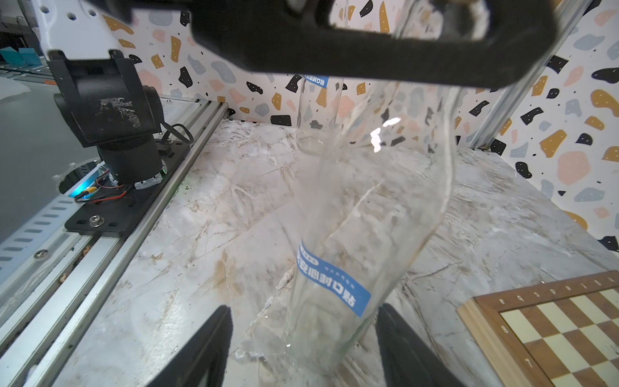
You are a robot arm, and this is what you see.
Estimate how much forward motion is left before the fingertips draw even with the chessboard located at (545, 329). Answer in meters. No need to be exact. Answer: 0.07
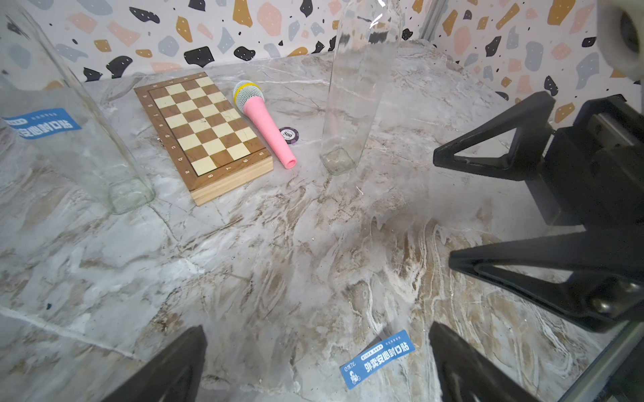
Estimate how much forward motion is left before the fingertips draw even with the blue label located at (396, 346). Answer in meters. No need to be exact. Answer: 0.10
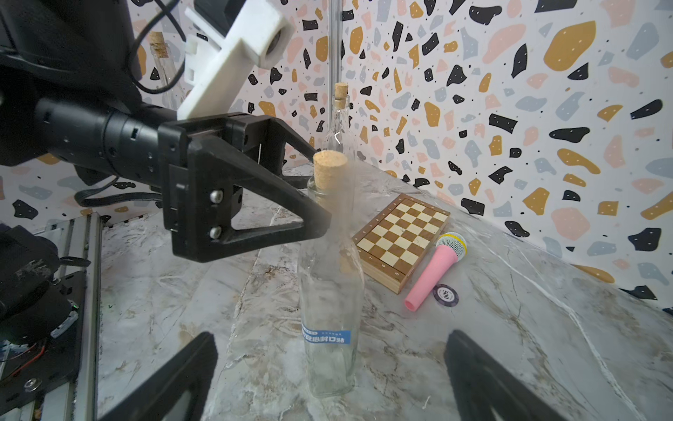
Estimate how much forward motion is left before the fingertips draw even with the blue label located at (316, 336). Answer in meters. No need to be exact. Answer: 0.08
